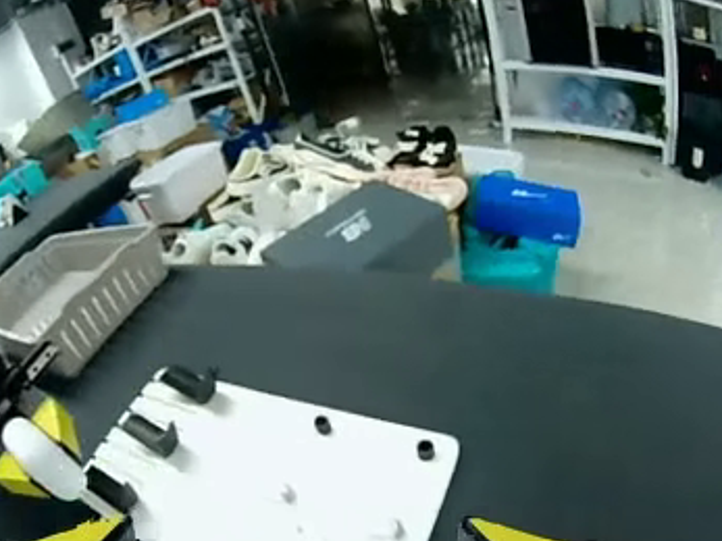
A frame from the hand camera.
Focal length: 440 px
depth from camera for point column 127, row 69 3634 millimetres.
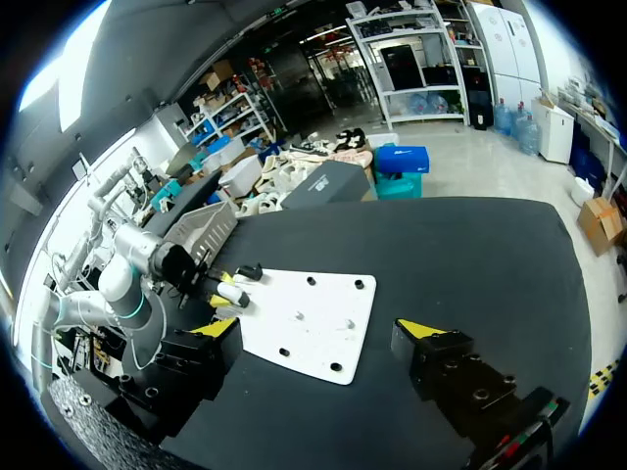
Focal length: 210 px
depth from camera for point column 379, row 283 289 millimetres.
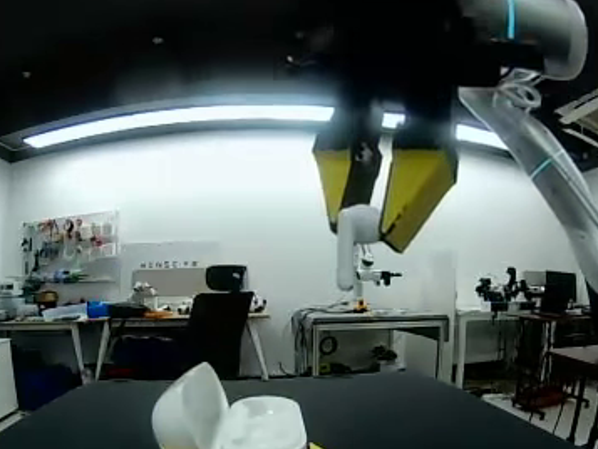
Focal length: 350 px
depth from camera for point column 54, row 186 3053 millimetres.
